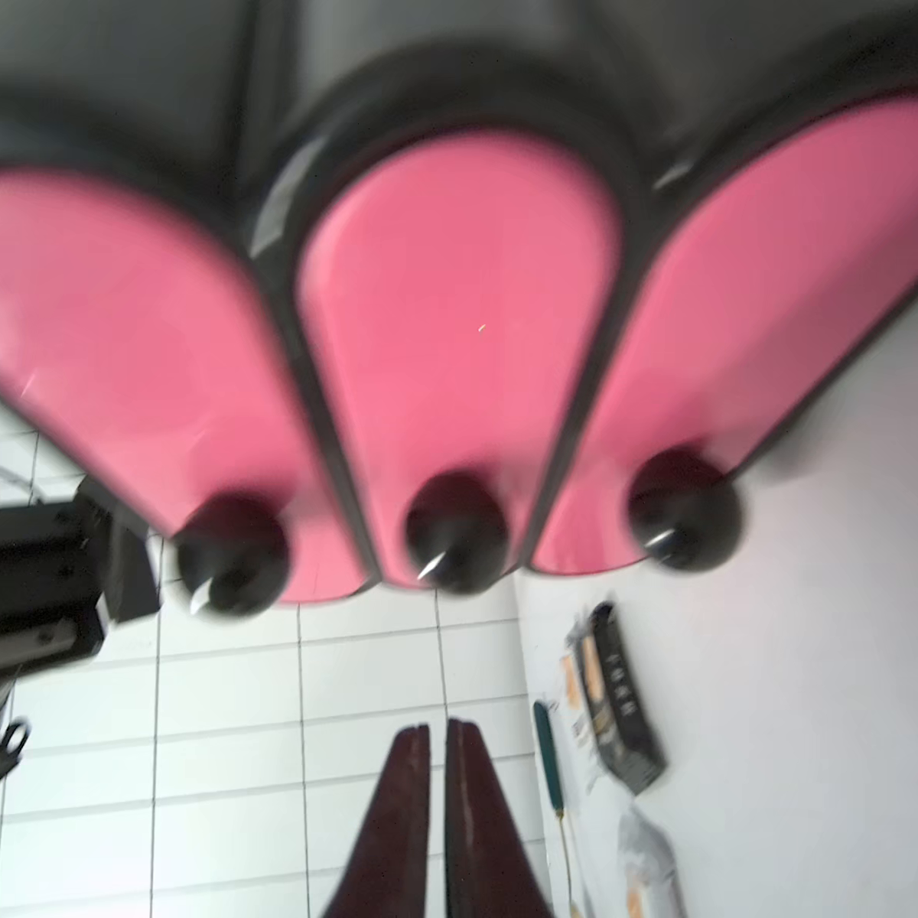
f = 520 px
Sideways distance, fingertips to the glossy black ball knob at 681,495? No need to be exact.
5 centimetres to the right

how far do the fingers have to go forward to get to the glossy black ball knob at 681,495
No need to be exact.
4 centimetres

